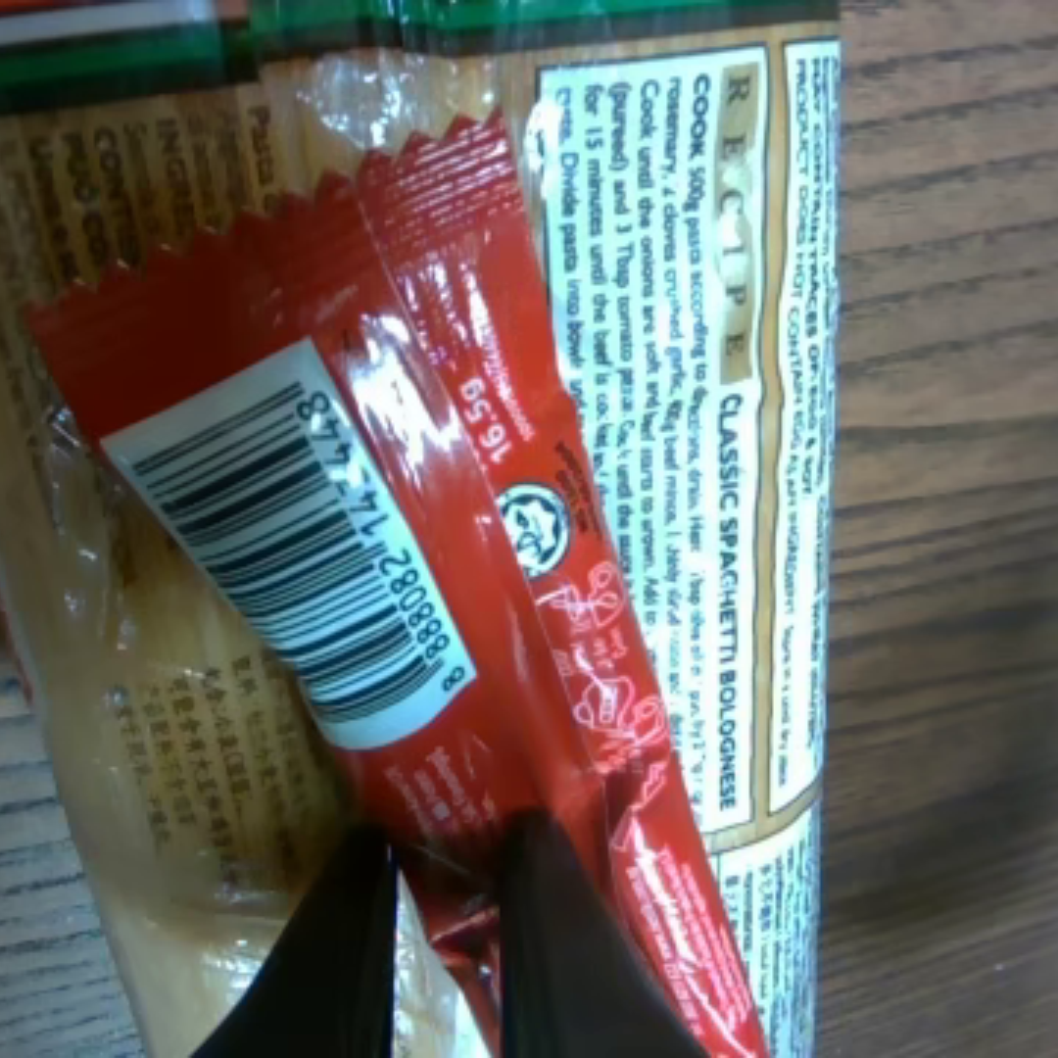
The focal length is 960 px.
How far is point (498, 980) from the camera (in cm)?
6.4
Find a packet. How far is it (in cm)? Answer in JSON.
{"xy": [321, 445], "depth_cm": 6.8}
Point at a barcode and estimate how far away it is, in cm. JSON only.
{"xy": [248, 468], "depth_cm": 6.8}
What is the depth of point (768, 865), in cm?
10.3
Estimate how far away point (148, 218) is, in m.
0.07
